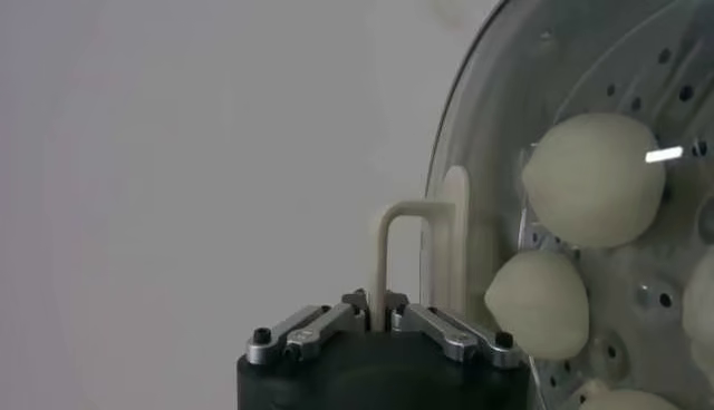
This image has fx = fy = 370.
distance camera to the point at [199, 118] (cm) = 49.3
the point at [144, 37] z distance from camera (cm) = 50.2
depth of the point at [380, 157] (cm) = 49.8
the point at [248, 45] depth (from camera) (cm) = 50.3
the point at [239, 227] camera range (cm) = 48.5
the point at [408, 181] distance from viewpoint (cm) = 49.6
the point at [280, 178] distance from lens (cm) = 49.2
